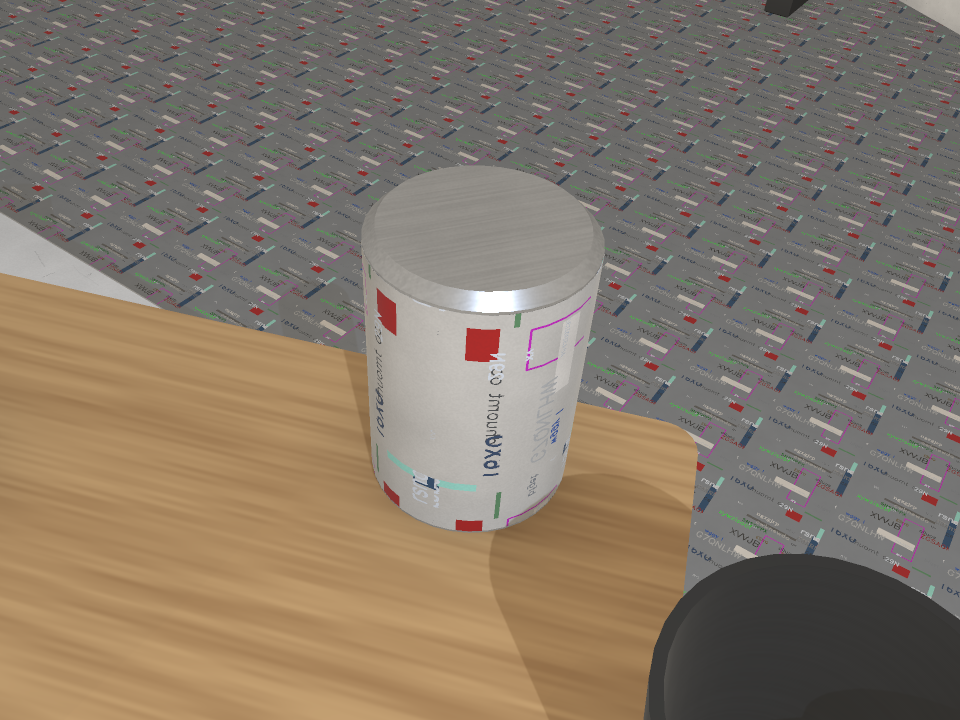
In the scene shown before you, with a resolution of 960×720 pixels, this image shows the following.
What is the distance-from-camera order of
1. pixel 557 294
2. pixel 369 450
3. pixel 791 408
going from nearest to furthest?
pixel 557 294 → pixel 369 450 → pixel 791 408

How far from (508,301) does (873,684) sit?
130 mm

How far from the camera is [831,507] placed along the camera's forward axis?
1.49 meters

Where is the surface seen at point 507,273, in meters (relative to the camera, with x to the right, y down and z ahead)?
(0.008, -0.024, 0.244)

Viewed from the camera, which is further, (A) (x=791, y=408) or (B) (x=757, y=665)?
(A) (x=791, y=408)

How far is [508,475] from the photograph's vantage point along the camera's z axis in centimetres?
28.9

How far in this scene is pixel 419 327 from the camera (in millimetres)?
248

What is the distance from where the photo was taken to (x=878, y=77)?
9.075ft

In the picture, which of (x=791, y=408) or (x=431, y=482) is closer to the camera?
(x=431, y=482)

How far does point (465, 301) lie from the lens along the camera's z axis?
23.8cm

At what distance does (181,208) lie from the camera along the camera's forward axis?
2038mm

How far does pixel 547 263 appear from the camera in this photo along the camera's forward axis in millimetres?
249

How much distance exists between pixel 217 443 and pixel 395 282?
0.13m

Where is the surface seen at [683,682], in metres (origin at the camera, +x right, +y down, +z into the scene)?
(0.048, 0.076, 0.206)

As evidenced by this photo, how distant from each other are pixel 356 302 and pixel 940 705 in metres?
1.68

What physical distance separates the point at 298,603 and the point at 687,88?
8.559ft

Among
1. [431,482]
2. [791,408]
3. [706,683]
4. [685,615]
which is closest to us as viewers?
[685,615]

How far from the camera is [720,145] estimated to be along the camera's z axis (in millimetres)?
2392

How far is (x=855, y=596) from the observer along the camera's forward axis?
0.647 feet

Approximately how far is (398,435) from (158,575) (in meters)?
0.10

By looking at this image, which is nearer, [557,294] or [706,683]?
[706,683]

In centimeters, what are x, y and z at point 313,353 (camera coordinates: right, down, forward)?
(-7.2, -0.3, 37.6)

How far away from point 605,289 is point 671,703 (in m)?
1.73
